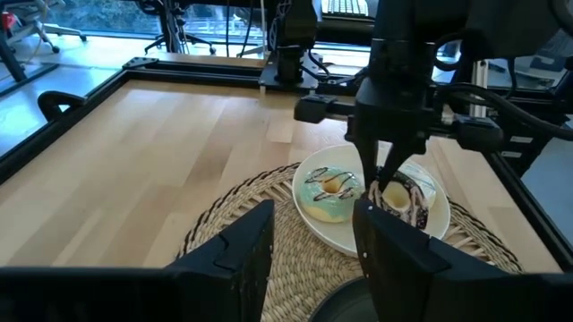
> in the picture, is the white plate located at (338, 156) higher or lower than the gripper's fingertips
Higher.
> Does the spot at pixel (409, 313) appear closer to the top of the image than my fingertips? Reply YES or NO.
NO.
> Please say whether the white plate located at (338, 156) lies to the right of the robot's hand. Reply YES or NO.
YES
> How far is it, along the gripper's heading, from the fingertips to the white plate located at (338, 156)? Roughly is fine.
Approx. 31 centimetres.
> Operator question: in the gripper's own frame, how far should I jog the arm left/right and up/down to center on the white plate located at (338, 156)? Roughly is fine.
Right 6 centimetres; down 8 centimetres.
